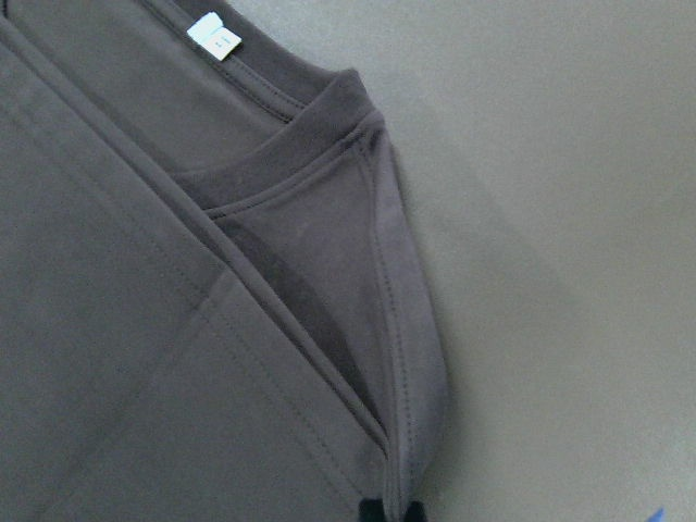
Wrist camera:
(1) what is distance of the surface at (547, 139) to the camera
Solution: 18.8 cm
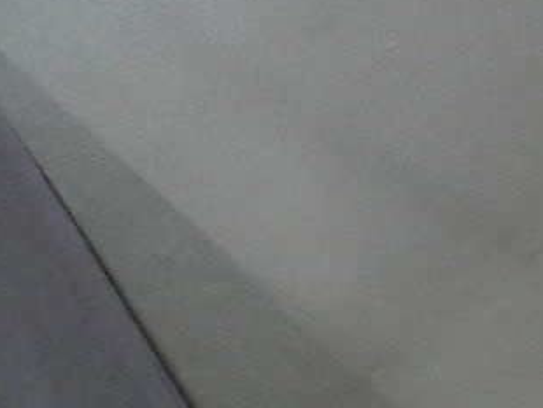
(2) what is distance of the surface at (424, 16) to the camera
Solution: 20.2 cm
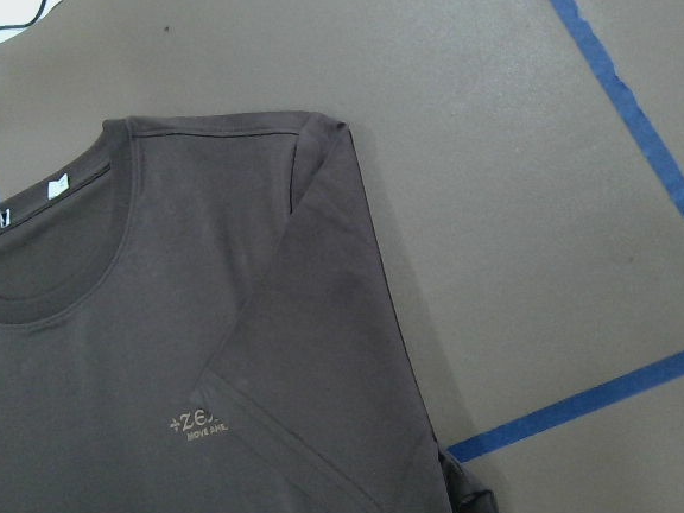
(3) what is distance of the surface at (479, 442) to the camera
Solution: 27.8 cm
